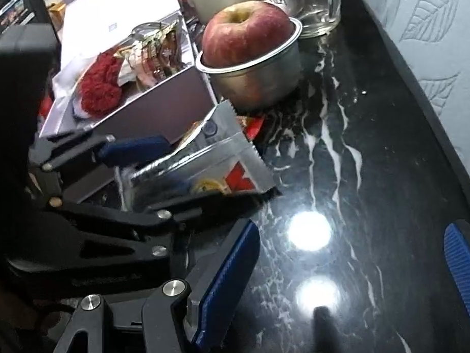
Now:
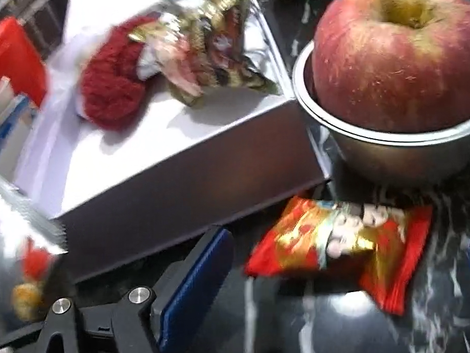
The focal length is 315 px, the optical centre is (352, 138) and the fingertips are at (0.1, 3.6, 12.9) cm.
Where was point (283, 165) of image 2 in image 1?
[192, 104]
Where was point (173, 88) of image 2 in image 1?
[140, 83]
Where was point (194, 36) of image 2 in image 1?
[150, 49]
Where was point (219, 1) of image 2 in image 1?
[164, 29]
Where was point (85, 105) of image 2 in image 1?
[83, 101]
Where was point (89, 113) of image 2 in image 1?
[85, 106]
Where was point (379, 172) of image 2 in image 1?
[236, 98]
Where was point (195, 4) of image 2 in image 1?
[151, 33]
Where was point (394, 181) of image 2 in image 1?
[247, 104]
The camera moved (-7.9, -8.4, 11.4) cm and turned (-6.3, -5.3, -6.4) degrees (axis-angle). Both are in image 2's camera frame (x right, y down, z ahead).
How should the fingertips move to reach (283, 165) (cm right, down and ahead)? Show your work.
Match in image 1: (192, 104)
Lens distortion: too large to triangulate
Depth: about 14.3 cm
Right of the camera = (x - centre x) * depth / focal length = (283 - 352) * 14.3 / 315 = -3.1 cm
Down from the camera = (y - centre y) * depth / focal length = (165 - 138) * 14.3 / 315 = 1.2 cm
From the fingertips = (right, down, depth) - fingertips = (-3.1, 1.2, 14.3) - (0.1, 3.6, 12.9) = (-3.2, -2.4, 1.4) cm
If I closed now, would that point be between the fingertips? no
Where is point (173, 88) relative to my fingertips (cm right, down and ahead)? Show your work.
Match in image 1: (140, 83)
Lens distortion: too large to triangulate
Depth: about 19.0 cm
Right of the camera: about -12.3 cm
Down from the camera: about -3.4 cm
From the fingertips = (right, down, depth) - fingertips = (-12.3, -3.4, 19.0) - (0.1, 3.6, 12.9) = (-12.4, -7.0, 6.1) cm
If I closed now, would that point be between the fingertips? no
